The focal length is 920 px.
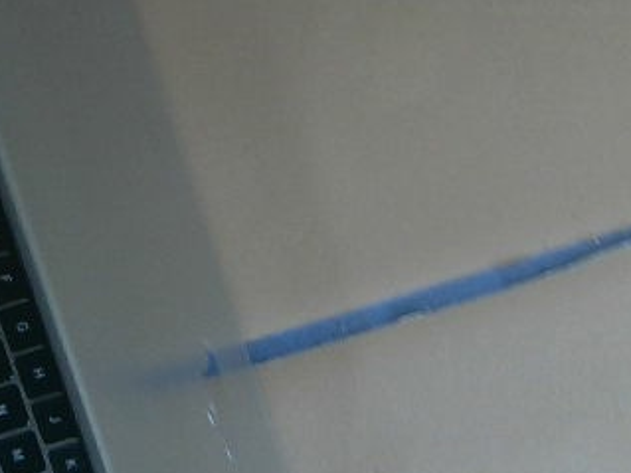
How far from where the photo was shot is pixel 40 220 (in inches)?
5.66

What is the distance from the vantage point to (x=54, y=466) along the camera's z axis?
1.091ft

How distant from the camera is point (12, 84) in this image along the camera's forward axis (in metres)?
0.149

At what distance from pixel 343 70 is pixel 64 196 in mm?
194

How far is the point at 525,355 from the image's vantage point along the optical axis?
0.365 metres

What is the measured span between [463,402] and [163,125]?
15.8 centimetres

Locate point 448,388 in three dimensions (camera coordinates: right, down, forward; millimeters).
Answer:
(50, 58, 365)

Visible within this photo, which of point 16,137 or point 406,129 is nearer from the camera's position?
point 16,137

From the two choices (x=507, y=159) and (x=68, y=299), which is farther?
(x=507, y=159)

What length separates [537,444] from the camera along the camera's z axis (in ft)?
1.219

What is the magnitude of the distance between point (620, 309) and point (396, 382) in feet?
0.291

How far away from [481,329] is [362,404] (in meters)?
0.054

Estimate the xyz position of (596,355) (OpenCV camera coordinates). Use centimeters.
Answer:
(10.6, 4.5, 36.8)

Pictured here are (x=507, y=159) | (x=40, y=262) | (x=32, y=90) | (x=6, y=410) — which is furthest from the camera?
(x=507, y=159)

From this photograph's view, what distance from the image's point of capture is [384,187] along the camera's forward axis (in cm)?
34.9

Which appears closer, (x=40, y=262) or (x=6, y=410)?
(x=40, y=262)

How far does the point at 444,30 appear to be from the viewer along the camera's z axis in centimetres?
34.2

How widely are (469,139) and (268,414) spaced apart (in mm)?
130

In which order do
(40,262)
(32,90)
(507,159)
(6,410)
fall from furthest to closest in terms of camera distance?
(507,159), (6,410), (32,90), (40,262)

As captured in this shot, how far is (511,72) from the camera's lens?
0.347 metres

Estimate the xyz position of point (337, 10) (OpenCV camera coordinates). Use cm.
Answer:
(0.8, -8.2, 33.7)

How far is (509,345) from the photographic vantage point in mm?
364
